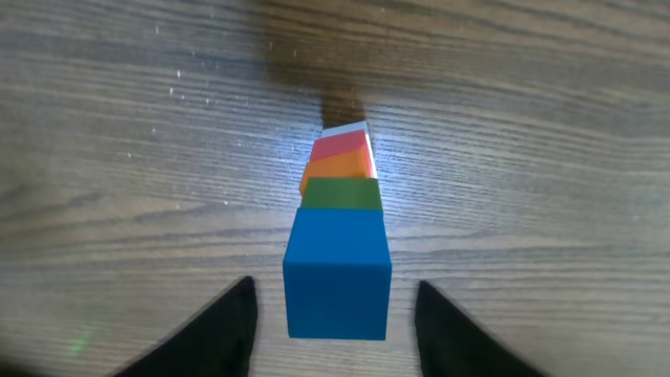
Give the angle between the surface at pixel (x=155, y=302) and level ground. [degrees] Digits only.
0
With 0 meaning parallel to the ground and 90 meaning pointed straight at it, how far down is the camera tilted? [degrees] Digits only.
65
